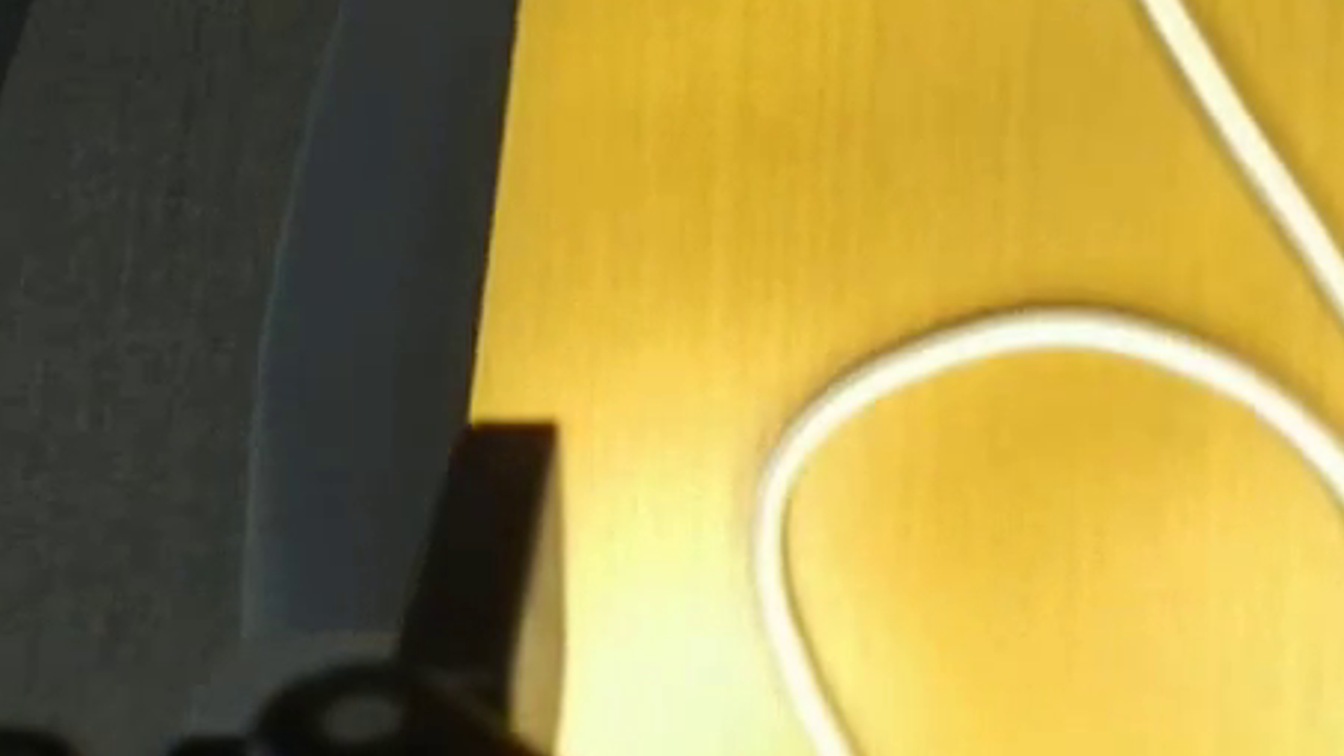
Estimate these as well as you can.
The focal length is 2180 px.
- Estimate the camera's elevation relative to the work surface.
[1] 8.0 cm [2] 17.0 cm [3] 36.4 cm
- 3
